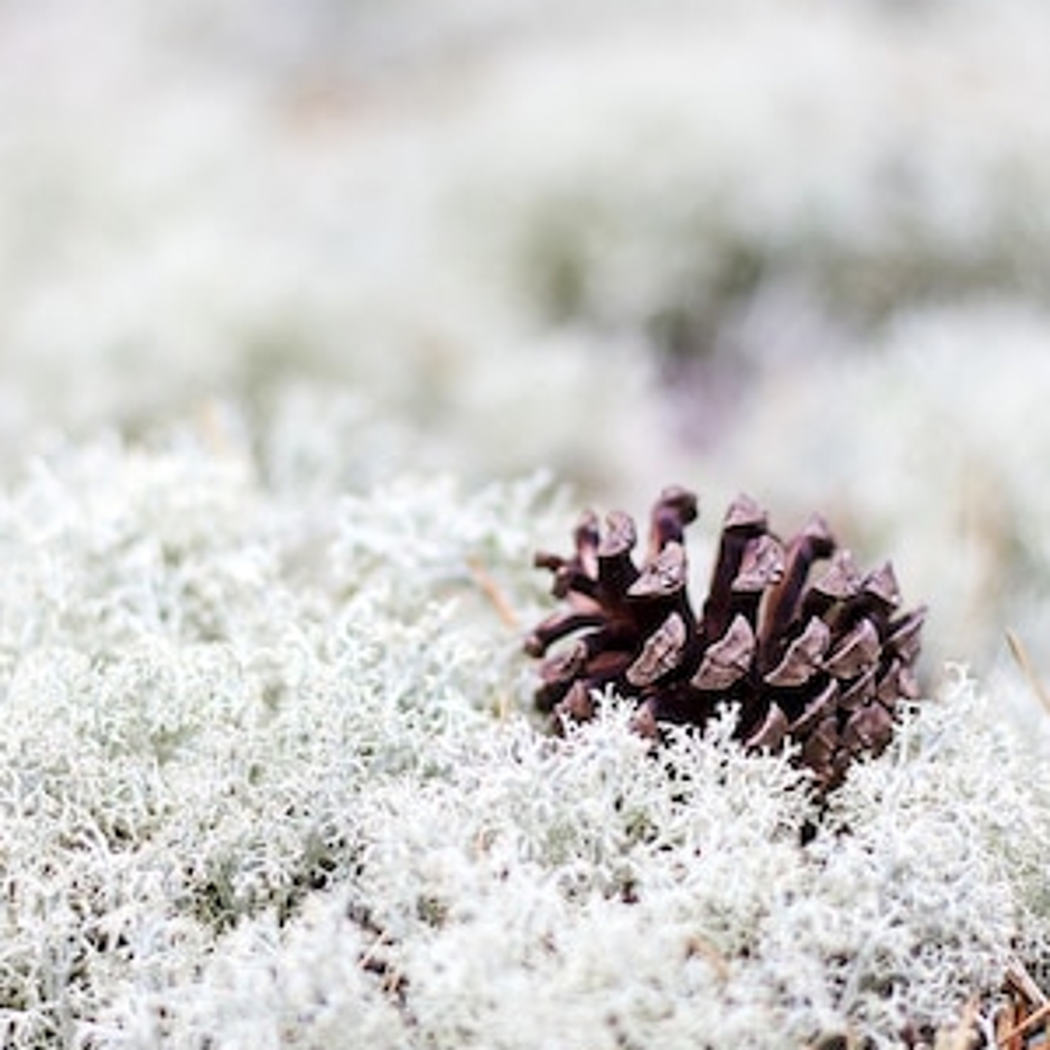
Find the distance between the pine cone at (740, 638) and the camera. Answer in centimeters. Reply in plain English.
Depth: 29.5 cm.
